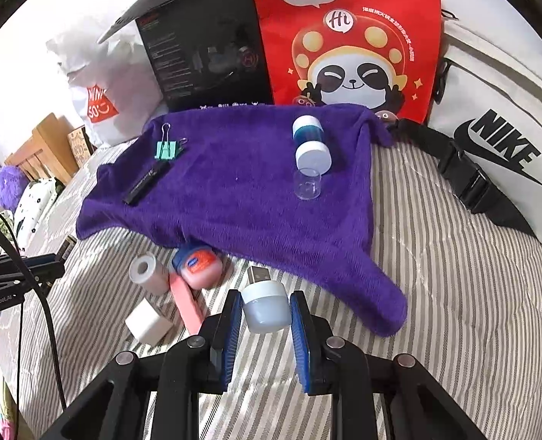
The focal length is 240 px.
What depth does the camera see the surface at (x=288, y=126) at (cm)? 29.2 cm.
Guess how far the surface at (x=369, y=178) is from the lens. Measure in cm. 19.1 cm.
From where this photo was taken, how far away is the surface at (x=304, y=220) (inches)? 8.3 in.
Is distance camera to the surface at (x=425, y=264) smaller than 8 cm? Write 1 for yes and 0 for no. 0
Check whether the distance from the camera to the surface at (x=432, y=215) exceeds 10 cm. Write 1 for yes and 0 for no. 1
